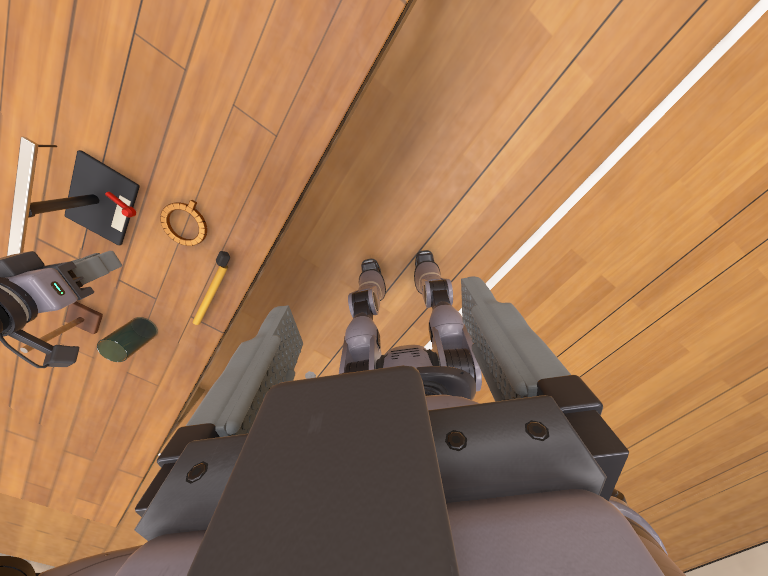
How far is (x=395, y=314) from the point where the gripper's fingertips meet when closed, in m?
1.508

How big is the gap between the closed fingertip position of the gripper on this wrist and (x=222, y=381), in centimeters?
8.1

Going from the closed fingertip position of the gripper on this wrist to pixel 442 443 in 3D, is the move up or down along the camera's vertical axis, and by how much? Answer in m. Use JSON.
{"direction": "down", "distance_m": 0.021}

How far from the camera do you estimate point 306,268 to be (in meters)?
1.533

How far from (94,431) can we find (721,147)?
287.3 cm

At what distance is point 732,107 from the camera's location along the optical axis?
46.77 inches

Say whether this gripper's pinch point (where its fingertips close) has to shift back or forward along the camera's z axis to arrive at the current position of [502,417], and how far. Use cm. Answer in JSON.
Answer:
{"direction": "back", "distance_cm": 9.3}

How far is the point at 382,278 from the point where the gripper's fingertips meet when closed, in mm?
1274

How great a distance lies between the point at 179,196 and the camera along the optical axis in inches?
25.90

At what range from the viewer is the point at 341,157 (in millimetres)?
1288

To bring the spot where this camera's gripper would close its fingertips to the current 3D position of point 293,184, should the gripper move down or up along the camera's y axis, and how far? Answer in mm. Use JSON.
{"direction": "up", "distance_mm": 255}

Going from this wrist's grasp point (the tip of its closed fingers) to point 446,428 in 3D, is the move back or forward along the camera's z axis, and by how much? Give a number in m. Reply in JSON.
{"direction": "back", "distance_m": 0.093}

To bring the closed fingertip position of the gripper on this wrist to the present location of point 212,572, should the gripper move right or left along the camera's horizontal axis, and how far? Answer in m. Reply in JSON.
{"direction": "left", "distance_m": 0.016}

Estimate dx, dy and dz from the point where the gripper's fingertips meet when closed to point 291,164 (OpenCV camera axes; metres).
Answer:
(-0.206, -0.294, 0.467)

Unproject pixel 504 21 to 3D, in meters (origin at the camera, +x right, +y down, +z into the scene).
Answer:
(0.469, -1.036, 1.074)

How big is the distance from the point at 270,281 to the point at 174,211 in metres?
0.918

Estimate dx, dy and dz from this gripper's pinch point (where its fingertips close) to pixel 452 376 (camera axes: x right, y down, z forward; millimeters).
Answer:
(178, 211, 545)

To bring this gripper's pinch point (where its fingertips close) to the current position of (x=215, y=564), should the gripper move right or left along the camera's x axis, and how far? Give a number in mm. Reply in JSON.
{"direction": "left", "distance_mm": 16}

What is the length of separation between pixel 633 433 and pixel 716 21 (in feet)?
8.022

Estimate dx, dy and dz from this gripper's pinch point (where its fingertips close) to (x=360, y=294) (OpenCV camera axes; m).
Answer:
(-0.089, 0.012, 0.929)
